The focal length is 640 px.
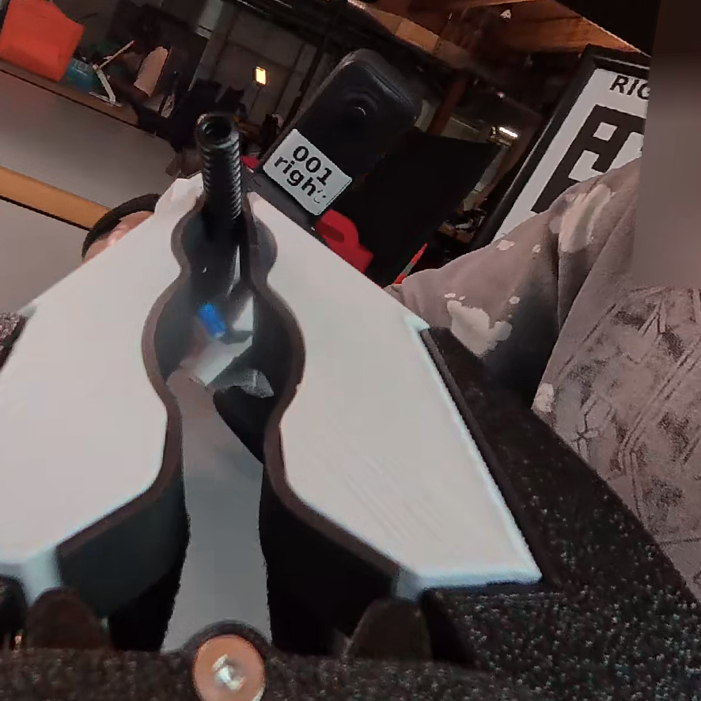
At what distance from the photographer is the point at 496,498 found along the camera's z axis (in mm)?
78

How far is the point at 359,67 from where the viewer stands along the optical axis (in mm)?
282

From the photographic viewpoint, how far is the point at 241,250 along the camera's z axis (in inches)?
5.09

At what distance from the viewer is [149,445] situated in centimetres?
7.5

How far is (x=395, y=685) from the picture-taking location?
5.7 cm

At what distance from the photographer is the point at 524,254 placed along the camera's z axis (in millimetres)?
473

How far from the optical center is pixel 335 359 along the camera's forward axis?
91 millimetres
